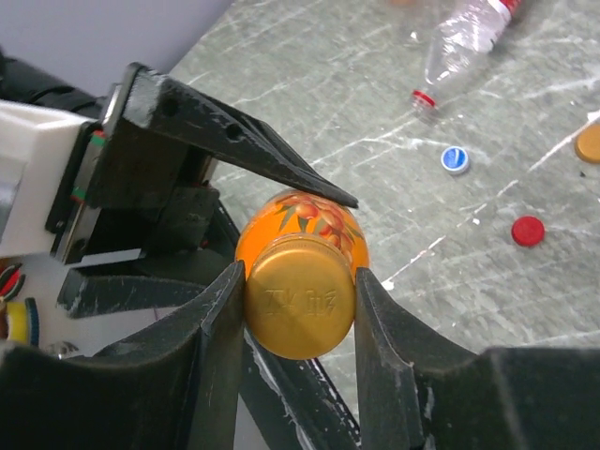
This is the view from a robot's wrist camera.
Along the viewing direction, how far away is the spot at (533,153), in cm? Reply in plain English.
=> The camera is separated from the spot at (533,153) by 43.4 centimeters.
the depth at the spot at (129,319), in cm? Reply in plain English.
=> The spot at (129,319) has a depth from the camera of 65.6 centimeters.
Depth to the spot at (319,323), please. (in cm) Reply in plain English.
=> From the viewpoint of this photo, the spot at (319,323) is 13.5 centimeters away.
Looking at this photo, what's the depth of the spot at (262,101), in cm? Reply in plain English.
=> The distance from the camera to the spot at (262,101) is 60.6 centimeters.
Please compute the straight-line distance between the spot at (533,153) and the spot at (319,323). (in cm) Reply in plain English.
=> The spot at (319,323) lies at a distance from the spot at (533,153) of about 40.6 centimeters.
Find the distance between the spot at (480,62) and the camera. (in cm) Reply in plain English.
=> The distance from the camera to the spot at (480,62) is 47.3 centimeters.
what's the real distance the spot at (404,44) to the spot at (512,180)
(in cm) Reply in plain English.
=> The direct distance between the spot at (404,44) and the spot at (512,180) works out to 22.4 centimeters.
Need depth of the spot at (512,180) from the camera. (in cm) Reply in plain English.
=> The distance from the camera to the spot at (512,180) comes out to 44.0 centimeters.
